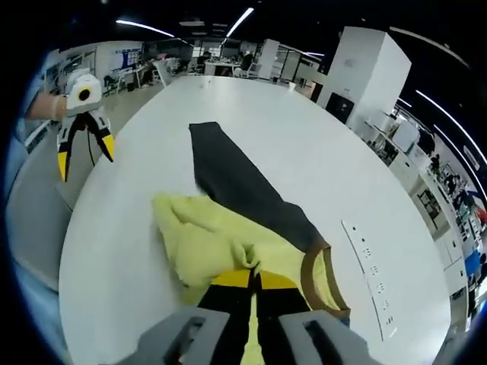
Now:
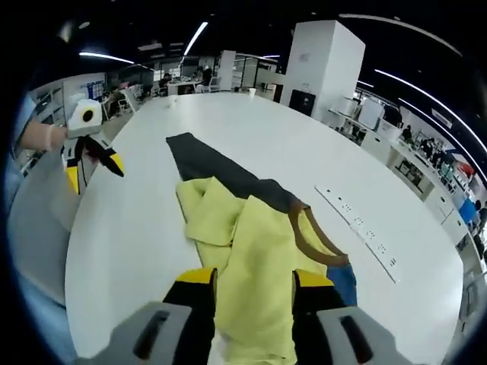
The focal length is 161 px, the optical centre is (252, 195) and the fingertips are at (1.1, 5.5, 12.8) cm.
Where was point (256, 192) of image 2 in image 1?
[276, 219]
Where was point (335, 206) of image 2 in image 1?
[356, 249]
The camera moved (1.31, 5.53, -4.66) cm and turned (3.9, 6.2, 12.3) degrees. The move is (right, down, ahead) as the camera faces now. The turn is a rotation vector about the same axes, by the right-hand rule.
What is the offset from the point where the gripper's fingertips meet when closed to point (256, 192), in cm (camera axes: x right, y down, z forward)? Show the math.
Match in image 1: (276, 219)
Lens distortion: small
Without the rotation = (276, 219) rotated by (-3.9, -6.2, -12.3) degrees = (264, 226)
Disparity in y = 226 - 192 = 34 px
Pixels from centre = 226 - 195 = 31 px
Depth = (focal length · move down - pixels from centre · move ahead) / disparity = (161 · 5.53 - 31 · (-4.66)) / 34 = (890.33 - (-144.46)) / 34 = 1034.79 / 34 = 30.4 cm
Right of the camera = (x - centre x) · depth / focal length = (256 - 252) · 30.4 / 161 = 0.8 cm
Down from the camera = (y - centre y) · depth / focal length = (192 - 195) · 30.4 / 161 = -0.6 cm
From the fingertips = (right, down, depth) - fingertips = (0.8, -0.6, 30.4) - (1.1, 5.5, 12.8) = (-0.3, -6.1, 17.6) cm
If I closed now, would that point be between the fingertips? no
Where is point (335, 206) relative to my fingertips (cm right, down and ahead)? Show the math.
Match in image 1: (356, 249)
Lens distortion: too large to triangulate
Depth ≈ 31.3 cm
Right of the camera ≈ 17.9 cm
Down from the camera ≈ 2.4 cm
From the fingertips = (right, down, depth) - fingertips = (17.9, 2.4, 31.3) - (1.1, 5.5, 12.8) = (16.8, -3.1, 18.5) cm
If I closed now, would that point be between the fingertips? no
